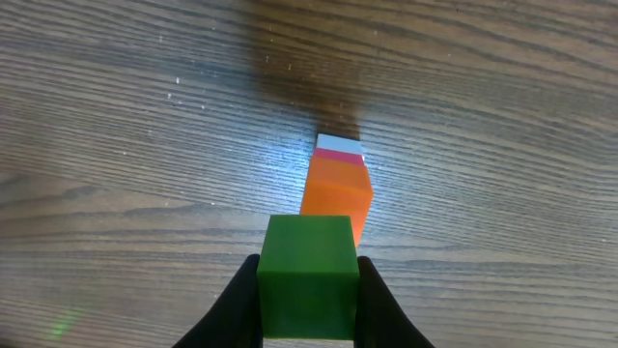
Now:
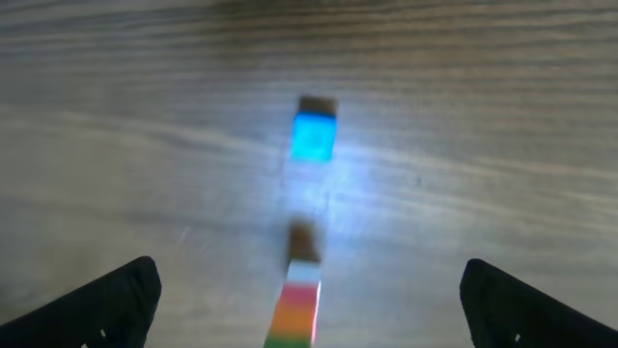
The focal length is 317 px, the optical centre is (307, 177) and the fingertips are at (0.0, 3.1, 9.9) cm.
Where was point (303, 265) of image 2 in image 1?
[338, 139]
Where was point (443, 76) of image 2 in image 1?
out of view
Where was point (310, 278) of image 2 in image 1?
[350, 150]
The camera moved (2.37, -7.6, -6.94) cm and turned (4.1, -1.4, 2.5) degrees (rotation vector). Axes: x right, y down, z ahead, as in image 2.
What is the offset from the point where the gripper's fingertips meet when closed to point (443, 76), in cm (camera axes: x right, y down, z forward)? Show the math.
In image 1: out of view, so can't triangulate
Depth ≈ 21.5 cm
Right of the camera = (x − centre x) × depth ÷ focal length = (443 − 307) × 21.5 ÷ 317 = 9.2 cm
Down from the camera = (y − centre y) × depth ÷ focal length = (76 − 177) × 21.5 ÷ 317 = -6.9 cm
Offset = (right, down, depth) − fingertips = (9.2, -6.9, 21.5) − (0.0, 3.1, 9.9) = (9.2, -10.0, 11.6) cm
Between the fingers? no
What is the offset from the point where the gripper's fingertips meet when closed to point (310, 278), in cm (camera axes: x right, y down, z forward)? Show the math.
In image 1: (350, 150)
Lens distortion: small
Corrected for the turn = (350, 150) rotated by (-4.1, 1.4, -2.5) degrees = (357, 171)
Disparity in y = 171 − 278 = -107 px
Pixels from centre = 171 − 177 = -6 px
Depth = (focal length × move down − pixels from centre × move ahead) ÷ disparity = (317 × (-7.6) − (-6) × (-6.94)) ÷ (-107) = (-2409.2 − 41.64) ÷ (-107) = -2450.84 ÷ (-107) = 22.9 cm
Right of the camera = (x − centre x) × depth ÷ focal length = (310 − 307) × 22.9 ÷ 317 = 0.2 cm
Down from the camera = (y − centre y) × depth ÷ focal length = (278 − 177) × 22.9 ÷ 317 = 7.3 cm
Offset = (right, down, depth) − fingertips = (0.2, 7.3, 22.9) − (0.0, 3.1, 9.9) = (0.2, 4.2, 13.0) cm
Between the fingers? no
